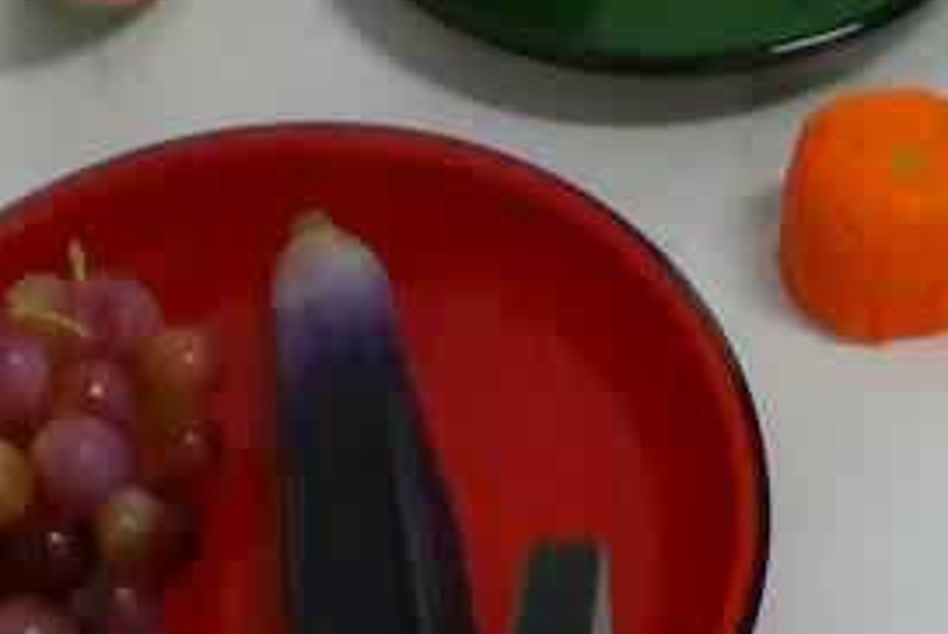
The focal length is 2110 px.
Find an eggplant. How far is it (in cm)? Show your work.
Position in the image: (369, 530)
Endpoints: (282, 512), (444, 488)
Apparent span = √((444 − 282)² + (512 − 488)²) = 164 px
Real span ≈ 3.8 cm
Depth = focal length × real span ÷ apparent span = 2110 × 3.8 ÷ 164 = 48.9 cm
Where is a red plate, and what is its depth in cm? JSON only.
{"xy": [578, 380], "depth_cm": 56.1}
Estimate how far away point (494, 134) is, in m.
0.622
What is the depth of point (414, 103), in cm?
63.0
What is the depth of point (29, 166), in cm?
61.9
